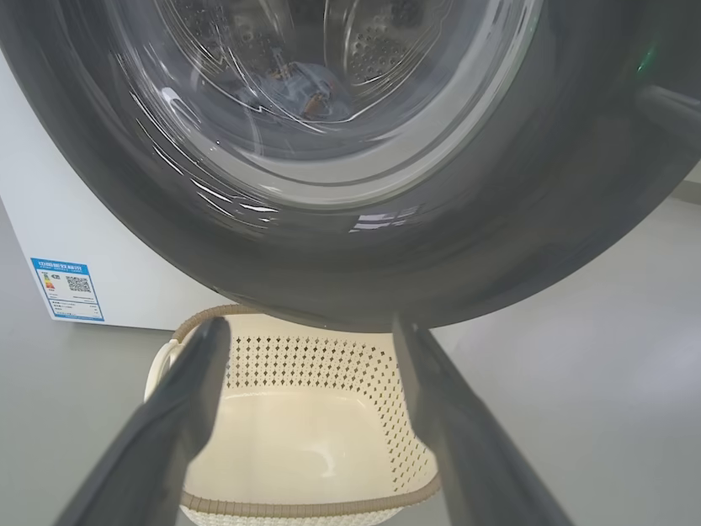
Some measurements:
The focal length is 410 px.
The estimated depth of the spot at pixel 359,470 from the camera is 48.1 centimeters.
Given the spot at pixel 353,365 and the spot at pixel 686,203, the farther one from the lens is the spot at pixel 686,203.
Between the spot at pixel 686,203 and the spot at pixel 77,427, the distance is 164.3 centimeters.
